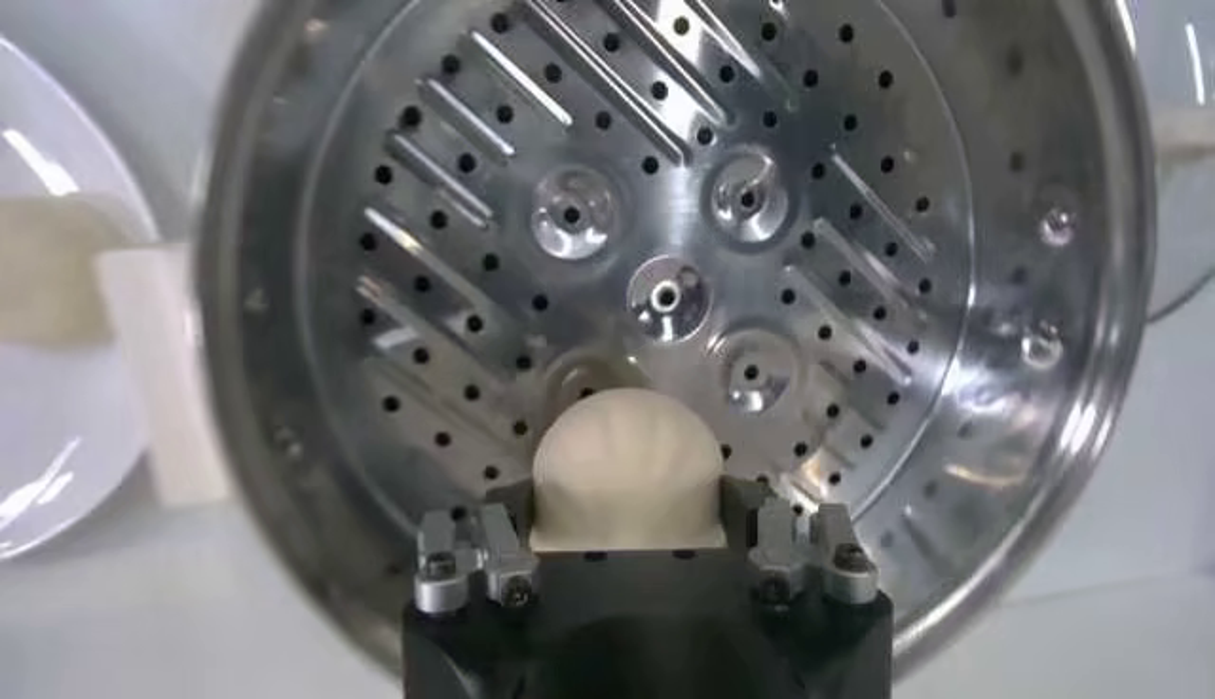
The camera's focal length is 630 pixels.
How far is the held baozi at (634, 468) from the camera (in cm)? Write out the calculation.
Actual span ≈ 7.1 cm
Opposite edges: (532, 471), (722, 467)
Span in pixels = sqrt((722 - 532)^2 + (471 - 467)^2) = 190 px
Distance from the camera = focal length * actual span / span in pixels = 630 * 7.1 / 190 = 23.5 cm
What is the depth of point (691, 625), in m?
0.137
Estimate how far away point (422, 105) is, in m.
0.222
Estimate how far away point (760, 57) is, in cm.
24.1
